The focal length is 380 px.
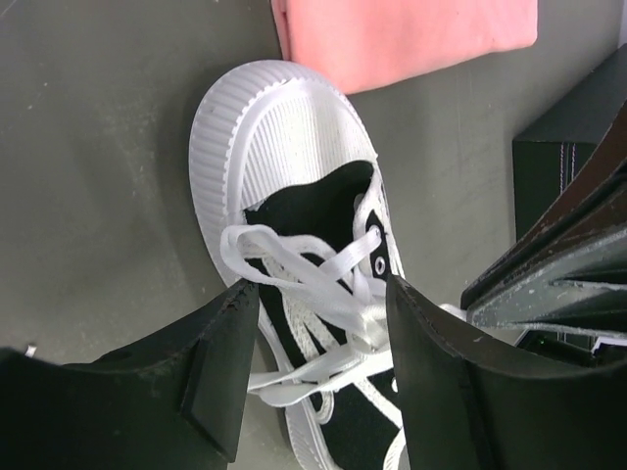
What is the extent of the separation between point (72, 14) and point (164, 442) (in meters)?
0.14

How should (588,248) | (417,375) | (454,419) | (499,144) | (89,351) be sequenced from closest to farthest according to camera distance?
(454,419) < (417,375) < (588,248) < (89,351) < (499,144)

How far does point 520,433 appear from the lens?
0.05m

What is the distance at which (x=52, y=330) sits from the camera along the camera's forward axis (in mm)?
142

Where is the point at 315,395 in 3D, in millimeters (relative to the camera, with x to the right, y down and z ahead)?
(-1, 72, 173)

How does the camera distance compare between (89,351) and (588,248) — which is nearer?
(588,248)

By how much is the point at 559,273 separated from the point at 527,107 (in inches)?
11.38

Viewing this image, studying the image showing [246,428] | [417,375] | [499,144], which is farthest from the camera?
[499,144]

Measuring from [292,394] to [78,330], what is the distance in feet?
0.30

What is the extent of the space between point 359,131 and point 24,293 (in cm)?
14.6

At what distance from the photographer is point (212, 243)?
0.16 metres

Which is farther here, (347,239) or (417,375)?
(347,239)

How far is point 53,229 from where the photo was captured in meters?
0.14

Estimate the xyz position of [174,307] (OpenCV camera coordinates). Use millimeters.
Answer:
(-65, 33, 173)

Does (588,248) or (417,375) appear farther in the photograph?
(588,248)

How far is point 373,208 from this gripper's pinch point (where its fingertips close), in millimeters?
52

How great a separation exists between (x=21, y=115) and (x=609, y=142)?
20.6 cm

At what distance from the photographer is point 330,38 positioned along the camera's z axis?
0.18m

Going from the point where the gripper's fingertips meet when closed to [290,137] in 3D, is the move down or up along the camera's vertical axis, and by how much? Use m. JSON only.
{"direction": "up", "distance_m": 0.057}

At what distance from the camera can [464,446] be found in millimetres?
66

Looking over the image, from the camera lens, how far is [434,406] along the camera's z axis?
0.273 feet

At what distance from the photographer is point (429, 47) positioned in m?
0.22

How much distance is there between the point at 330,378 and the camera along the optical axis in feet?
0.53

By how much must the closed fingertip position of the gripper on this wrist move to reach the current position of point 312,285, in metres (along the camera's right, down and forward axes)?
(-0.003, 0.000, -0.006)

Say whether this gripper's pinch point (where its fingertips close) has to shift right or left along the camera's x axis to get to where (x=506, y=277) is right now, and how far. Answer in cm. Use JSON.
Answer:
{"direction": "right", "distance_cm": 7.3}

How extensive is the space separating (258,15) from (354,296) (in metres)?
0.13

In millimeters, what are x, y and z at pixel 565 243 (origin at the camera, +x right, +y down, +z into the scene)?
(89, 3, 136)
